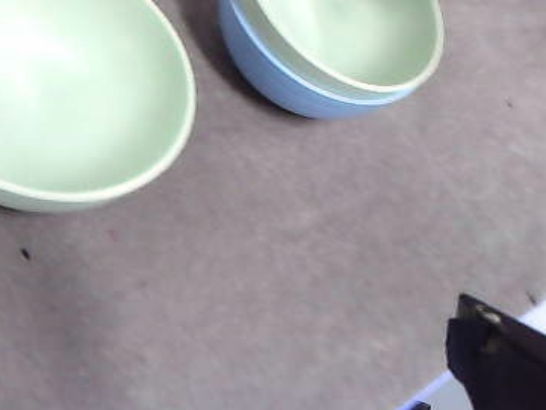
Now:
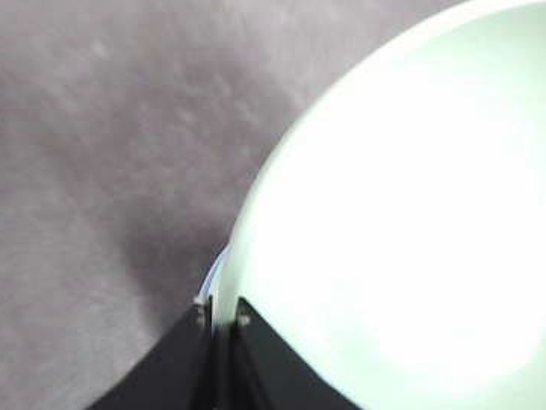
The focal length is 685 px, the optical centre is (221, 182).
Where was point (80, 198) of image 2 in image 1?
out of view
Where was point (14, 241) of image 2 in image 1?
out of view
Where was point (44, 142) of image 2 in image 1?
out of view
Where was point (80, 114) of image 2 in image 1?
out of view
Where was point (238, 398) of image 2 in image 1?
on the gripper
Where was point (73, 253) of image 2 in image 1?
out of view
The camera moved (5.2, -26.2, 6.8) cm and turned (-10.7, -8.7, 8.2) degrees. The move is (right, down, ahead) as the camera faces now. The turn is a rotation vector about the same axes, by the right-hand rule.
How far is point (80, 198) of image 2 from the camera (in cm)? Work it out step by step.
In image 1: out of view, so can't triangulate
Estimated depth ≈ 35.3 cm
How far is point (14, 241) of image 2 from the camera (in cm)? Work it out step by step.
In image 1: out of view, so can't triangulate
Estimated depth ≈ 33.7 cm
